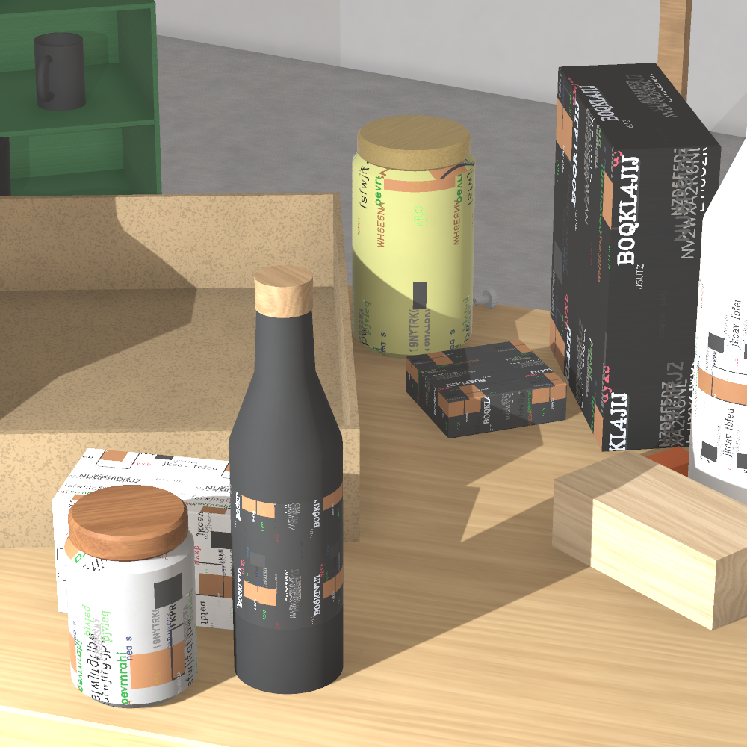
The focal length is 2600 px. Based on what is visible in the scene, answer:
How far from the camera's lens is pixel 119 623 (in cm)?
135.9

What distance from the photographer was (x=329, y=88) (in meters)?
5.34

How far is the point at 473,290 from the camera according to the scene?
4.36 m

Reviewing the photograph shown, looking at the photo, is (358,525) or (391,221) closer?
(358,525)

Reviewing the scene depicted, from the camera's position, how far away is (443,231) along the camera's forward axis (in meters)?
1.77

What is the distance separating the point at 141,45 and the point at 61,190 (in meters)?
0.30

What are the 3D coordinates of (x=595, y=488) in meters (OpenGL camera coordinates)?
(0.130, -0.068, -1.526)

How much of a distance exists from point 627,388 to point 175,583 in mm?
408

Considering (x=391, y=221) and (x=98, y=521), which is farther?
(x=391, y=221)

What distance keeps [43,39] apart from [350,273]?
0.94m

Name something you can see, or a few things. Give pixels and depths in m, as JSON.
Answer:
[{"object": "block", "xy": [656, 535], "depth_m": 1.479}, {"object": "bolt", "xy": [486, 299], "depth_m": 1.883}]

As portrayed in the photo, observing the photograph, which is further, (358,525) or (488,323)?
(488,323)

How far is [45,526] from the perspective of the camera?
1548 millimetres

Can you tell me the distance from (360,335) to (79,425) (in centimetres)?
22.4

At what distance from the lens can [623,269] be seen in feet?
5.32

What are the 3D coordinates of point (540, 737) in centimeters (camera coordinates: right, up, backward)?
(8.7, -19.1, -136.2)

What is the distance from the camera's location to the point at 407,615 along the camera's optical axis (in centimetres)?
147.9

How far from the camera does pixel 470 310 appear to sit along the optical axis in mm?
1818
